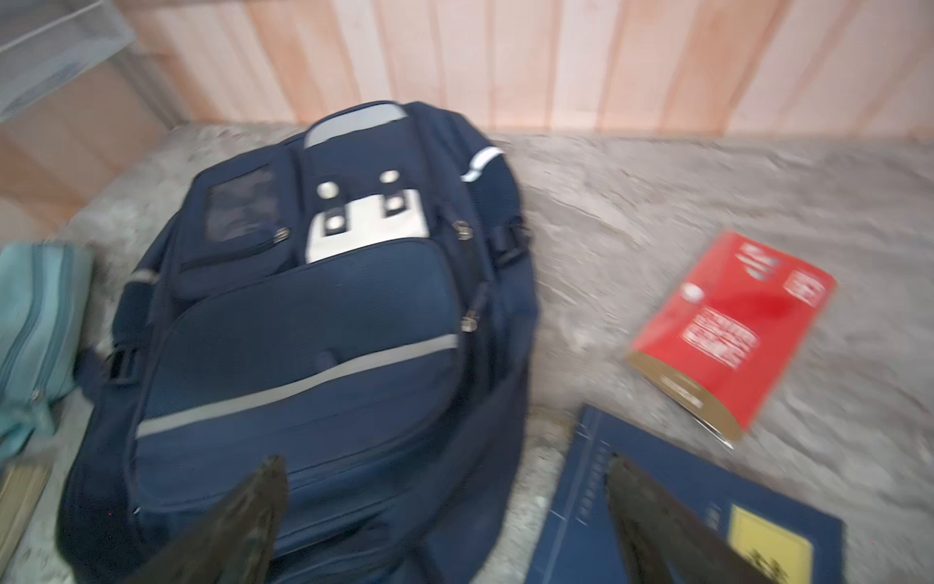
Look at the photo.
1. After a pan to centre the blue book that goes twice as far as needed, on which side of centre does the blue book end up, left or right?
A: right
B: left
B
2. To keep the part of the bag at (326, 319) in the shot while discarding one half, left or right, which half goes?
A: left
B: right
B
